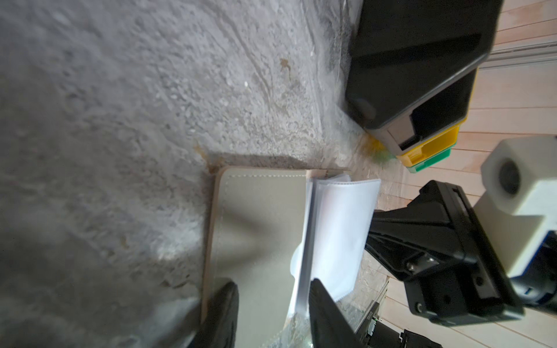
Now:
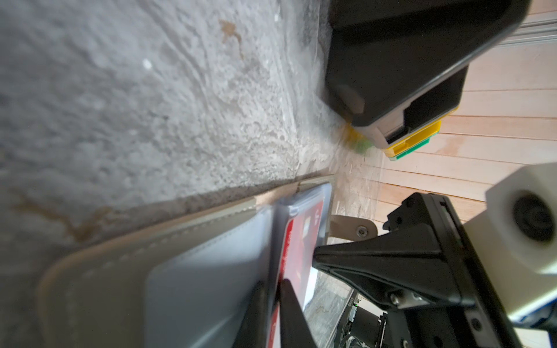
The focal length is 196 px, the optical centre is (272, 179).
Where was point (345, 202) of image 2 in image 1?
hidden
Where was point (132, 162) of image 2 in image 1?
[234, 136]
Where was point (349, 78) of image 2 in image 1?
[364, 93]
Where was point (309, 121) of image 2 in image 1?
[332, 126]
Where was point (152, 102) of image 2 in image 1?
[246, 104]
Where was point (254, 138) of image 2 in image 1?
[294, 132]
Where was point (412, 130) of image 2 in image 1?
[424, 139]
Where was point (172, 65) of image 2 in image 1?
[256, 84]
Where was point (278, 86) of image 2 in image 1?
[310, 98]
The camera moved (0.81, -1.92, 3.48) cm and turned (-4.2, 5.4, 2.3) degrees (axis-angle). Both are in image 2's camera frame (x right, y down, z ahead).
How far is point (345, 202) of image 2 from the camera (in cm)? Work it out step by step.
Same point in image 1: hidden, so can't triangulate
Depth ≈ 24.4 cm
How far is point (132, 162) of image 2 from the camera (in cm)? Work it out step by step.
Same point in image 1: (234, 136)
Lens distortion: small
With the camera's turn undone = (234, 136) rotated by (4.2, -5.4, -2.3) degrees = (211, 121)
Disparity in x = 211 - 132 = 79 px
Pixels from centre = 211 - 272 = -61 px
Depth = (focal length × move right - pixels from centre × move ahead) / disparity = (196 × 0.81 - (-61) × 3.48) / 79 = (158.76 - (-212.28)) / 79 = 371.04 / 79 = 4.7 cm
